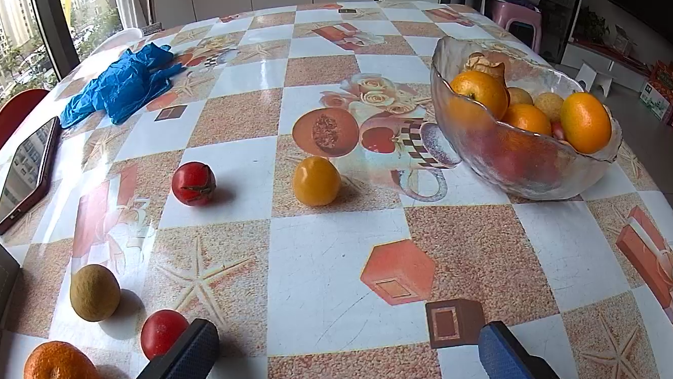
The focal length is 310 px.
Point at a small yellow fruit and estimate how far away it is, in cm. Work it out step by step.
Pixel: (317, 180)
Opposite edges: (316, 156), (316, 206)
Apparent span = 206 - 156 = 50 px
Physical span ~ 2.3 cm
Distance from the camera = focal length * physical span / apparent span = 310 * 2.3 / 50 = 14.3 cm
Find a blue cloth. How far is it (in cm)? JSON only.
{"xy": [129, 84], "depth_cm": 21.1}
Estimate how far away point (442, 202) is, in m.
0.154
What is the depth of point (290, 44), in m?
0.286
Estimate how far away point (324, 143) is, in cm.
18.1
